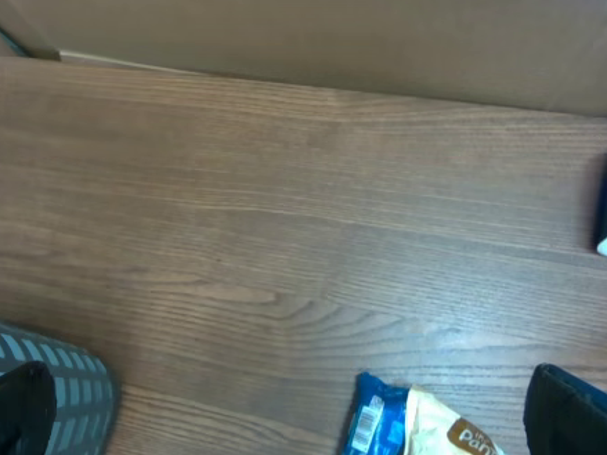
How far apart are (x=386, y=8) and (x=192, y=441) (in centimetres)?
46.6

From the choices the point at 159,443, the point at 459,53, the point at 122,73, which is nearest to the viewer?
the point at 159,443

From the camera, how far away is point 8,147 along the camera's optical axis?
56.7 centimetres

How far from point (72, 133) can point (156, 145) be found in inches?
4.70

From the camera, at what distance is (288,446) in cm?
43.0

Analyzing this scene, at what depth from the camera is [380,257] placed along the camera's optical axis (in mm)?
480

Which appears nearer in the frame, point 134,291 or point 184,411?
point 184,411

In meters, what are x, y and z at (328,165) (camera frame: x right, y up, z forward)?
(0.028, 0.071, 0.519)

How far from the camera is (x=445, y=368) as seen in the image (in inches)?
17.34

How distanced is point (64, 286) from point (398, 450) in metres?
0.394

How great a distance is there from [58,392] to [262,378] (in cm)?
38.5

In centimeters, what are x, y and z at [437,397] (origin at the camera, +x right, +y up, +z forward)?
(12.8, -16.3, 43.4)

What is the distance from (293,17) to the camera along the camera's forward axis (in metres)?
0.476

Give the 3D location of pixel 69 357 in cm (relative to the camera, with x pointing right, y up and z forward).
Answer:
(-19.5, -10.8, 36.4)

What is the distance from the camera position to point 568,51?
1.434 ft

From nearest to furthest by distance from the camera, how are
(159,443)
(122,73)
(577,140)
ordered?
(159,443) < (577,140) < (122,73)

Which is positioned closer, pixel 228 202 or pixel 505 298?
pixel 505 298

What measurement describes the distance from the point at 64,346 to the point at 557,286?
0.468 metres

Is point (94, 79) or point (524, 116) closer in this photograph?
point (524, 116)

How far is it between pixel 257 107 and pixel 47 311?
0.342 m

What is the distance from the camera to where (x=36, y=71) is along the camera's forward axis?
60.3cm

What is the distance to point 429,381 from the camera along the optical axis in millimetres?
438

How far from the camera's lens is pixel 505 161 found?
50.2cm
